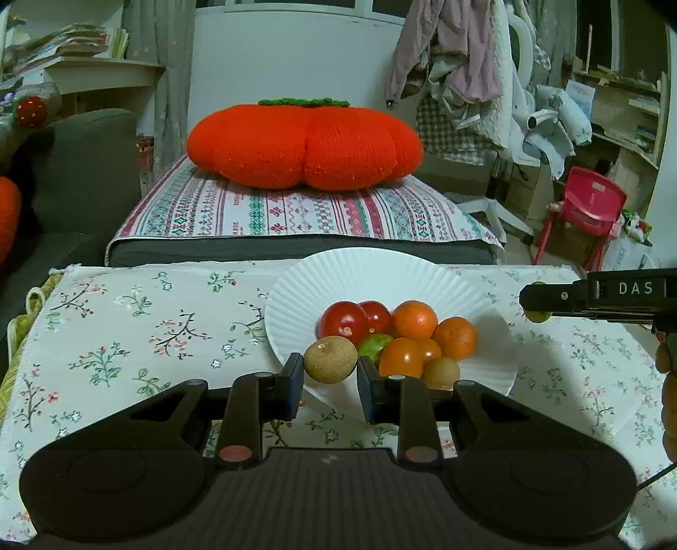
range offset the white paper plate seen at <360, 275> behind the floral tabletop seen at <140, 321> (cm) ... 6.3
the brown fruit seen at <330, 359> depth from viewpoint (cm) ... 14.3
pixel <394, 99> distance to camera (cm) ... 101.8
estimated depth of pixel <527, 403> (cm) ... 23.1
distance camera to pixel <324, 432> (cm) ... 20.2
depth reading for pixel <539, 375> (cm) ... 25.9
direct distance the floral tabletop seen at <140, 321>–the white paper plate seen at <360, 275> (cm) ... 21.7
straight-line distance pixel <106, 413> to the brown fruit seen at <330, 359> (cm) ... 17.8
